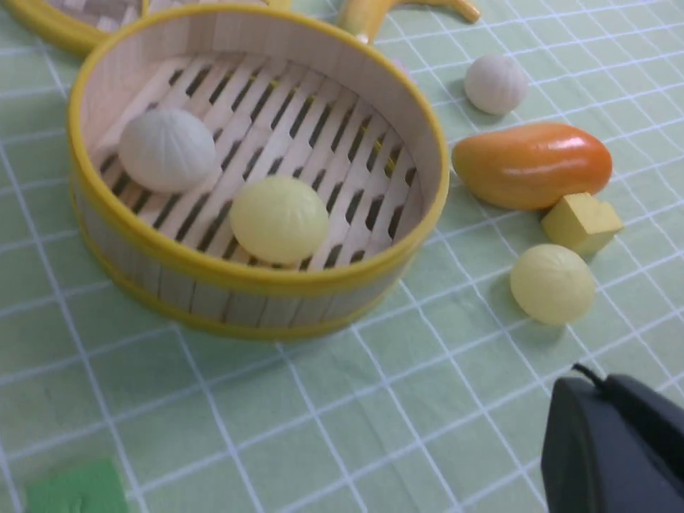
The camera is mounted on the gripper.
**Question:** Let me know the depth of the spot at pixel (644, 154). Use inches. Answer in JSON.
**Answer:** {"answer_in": 23.6}

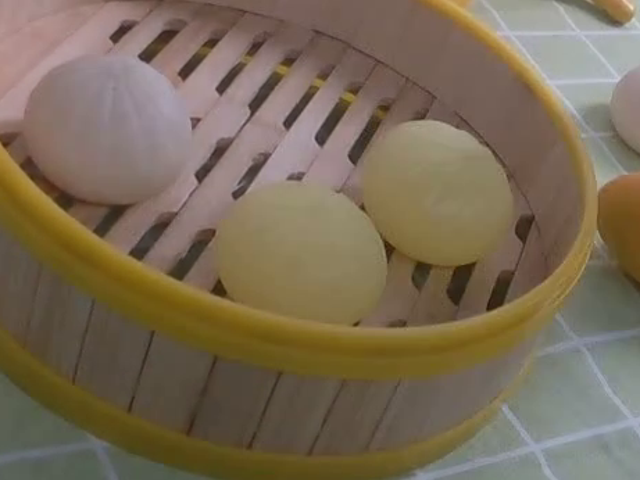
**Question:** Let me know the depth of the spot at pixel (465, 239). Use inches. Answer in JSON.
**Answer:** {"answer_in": 17.0}

